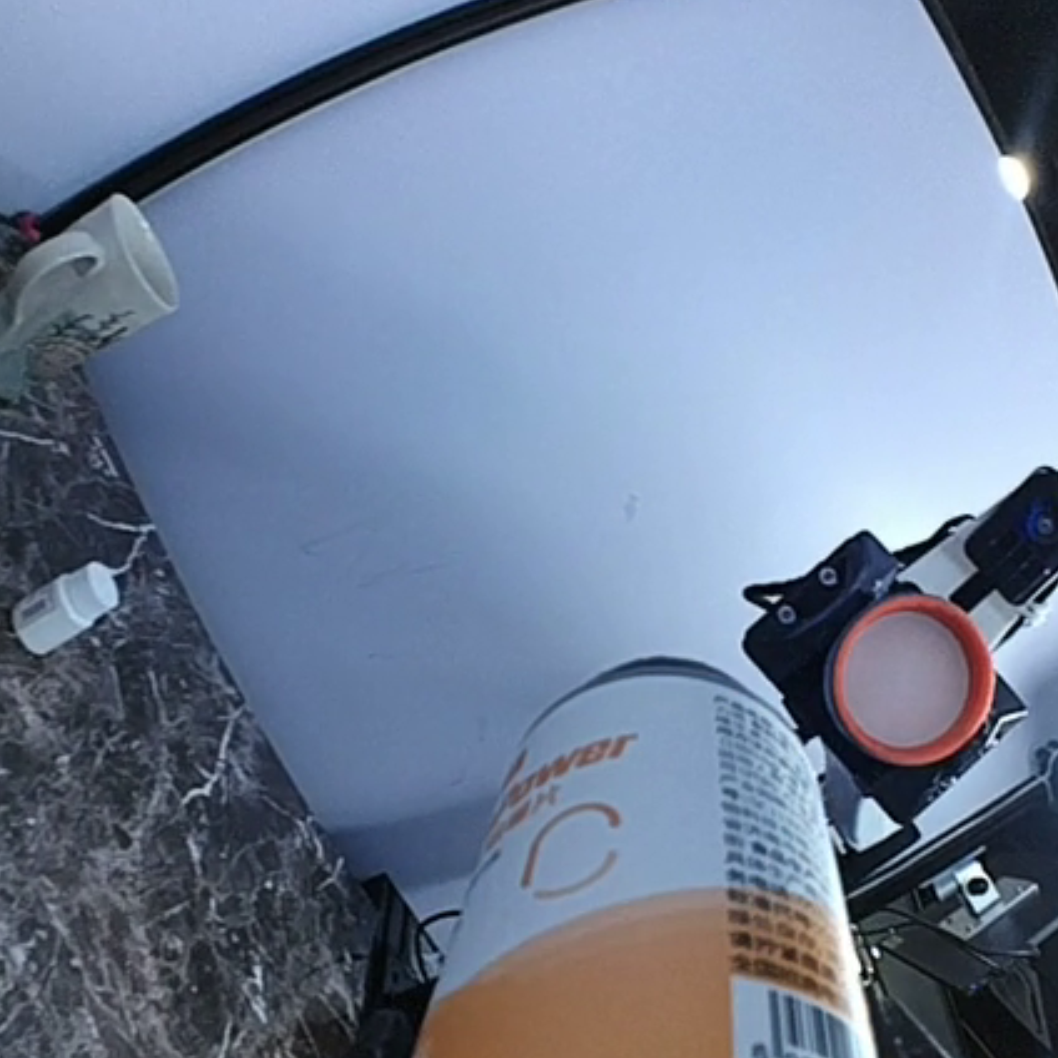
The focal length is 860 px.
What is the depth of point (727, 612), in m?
0.844
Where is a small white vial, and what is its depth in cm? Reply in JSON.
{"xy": [53, 615], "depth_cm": 40.0}
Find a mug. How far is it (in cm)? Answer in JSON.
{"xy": [93, 285], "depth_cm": 43.7}
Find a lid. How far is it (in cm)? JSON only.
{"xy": [914, 664], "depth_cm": 25.1}
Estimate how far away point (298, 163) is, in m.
0.698
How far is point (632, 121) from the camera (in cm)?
73.7
